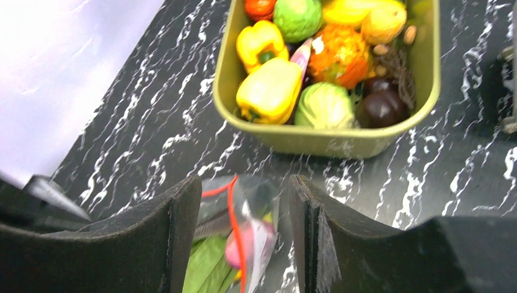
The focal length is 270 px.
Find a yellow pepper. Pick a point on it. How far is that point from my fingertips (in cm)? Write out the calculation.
Where the fingertips would meet: pixel (244, 179), depth ~ 14.9 cm
Yellow pepper: pixel (261, 45), depth ~ 37.0 cm
Ahead = object depth - fingertip depth = 37.0 - 14.9 = 22.1 cm
Right of the fingertips ~ 1.2 cm
Down from the fingertips ~ -16.3 cm
Distance = sqrt(ahead**2 + right**2 + down**2) = sqrt(22.1**2 + 1.2**2 + (-16.3)**2) = 27.5 cm
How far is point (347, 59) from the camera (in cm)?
38.3
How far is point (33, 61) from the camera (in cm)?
53.9
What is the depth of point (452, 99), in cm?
43.7
